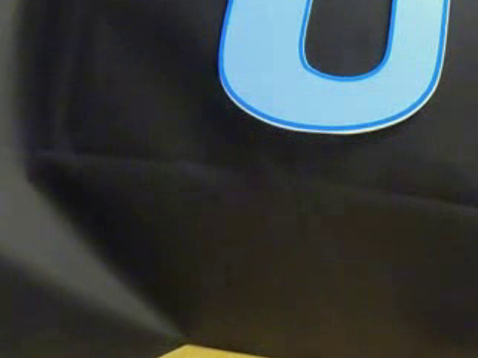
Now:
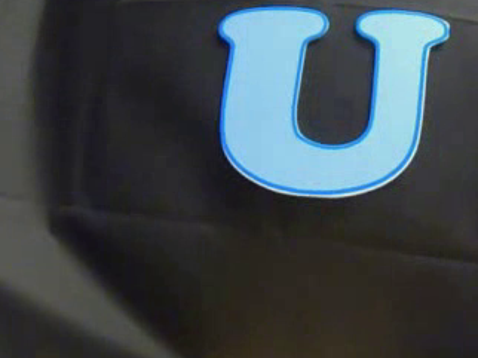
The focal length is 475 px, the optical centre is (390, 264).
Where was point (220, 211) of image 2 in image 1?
[217, 153]
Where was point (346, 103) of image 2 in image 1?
[361, 34]
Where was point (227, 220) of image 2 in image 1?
[225, 163]
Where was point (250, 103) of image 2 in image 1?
[253, 33]
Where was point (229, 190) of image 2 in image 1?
[228, 130]
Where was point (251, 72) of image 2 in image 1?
[256, 1]
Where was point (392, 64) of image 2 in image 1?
out of view
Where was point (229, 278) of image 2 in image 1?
[224, 228]
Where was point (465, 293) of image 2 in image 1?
out of view
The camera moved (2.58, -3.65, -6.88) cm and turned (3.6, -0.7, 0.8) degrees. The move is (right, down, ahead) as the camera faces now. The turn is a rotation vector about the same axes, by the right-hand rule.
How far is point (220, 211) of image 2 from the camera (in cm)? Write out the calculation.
Match in image 1: (217, 153)
Lens distortion: too large to triangulate
Depth ≈ 64.2 cm
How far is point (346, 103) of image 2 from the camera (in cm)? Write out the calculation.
Match in image 1: (361, 34)
Lens distortion: too large to triangulate
Depth ≈ 61.7 cm
